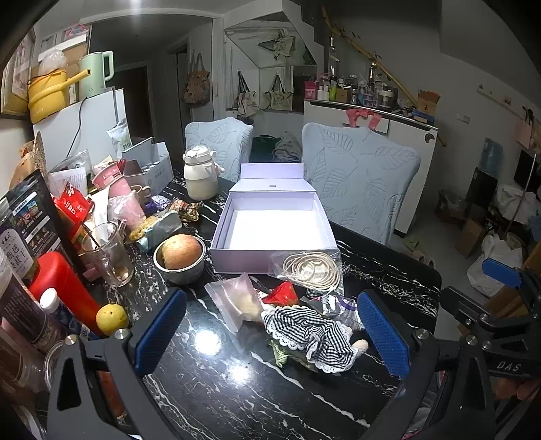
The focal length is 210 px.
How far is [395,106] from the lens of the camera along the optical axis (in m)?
1.27

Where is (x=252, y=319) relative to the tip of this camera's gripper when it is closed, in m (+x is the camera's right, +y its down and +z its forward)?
(-0.025, 0.096, 0.151)

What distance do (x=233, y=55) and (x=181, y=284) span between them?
89.87 inches

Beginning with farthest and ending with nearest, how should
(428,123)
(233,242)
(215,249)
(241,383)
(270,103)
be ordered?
(270,103) → (428,123) → (233,242) → (215,249) → (241,383)

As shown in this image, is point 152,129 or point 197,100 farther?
point 152,129

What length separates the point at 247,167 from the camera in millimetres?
710

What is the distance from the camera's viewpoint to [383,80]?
1.31 m

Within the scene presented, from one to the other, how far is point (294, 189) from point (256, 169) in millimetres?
232

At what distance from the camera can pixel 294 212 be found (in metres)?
0.54

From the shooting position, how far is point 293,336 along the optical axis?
21.7 centimetres

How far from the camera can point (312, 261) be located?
13.13 inches

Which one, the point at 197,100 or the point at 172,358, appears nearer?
the point at 172,358

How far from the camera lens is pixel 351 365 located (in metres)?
0.19

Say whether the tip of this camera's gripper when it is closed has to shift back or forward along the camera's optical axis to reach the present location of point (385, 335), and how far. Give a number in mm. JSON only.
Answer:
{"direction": "back", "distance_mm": 57}

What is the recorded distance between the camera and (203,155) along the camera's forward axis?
1.731 feet

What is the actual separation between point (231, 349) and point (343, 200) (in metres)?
0.61

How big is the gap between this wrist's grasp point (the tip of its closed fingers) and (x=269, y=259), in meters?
0.23

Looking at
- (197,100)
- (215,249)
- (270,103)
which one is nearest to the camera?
(215,249)

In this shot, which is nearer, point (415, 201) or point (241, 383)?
point (241, 383)

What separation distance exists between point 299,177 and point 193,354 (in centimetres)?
63.6

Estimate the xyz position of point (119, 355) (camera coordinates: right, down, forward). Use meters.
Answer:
(-0.054, 0.046, 0.050)

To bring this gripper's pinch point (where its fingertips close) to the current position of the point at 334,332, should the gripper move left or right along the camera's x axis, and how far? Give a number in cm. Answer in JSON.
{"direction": "right", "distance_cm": 7.7}

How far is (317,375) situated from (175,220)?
42.9 cm

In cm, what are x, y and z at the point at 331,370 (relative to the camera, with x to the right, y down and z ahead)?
(7.1, 16.0, 18.9)

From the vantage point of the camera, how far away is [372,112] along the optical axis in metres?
1.26

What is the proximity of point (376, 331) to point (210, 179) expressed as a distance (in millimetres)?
569

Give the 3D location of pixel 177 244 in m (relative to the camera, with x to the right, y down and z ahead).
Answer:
(-0.154, 0.025, 0.323)
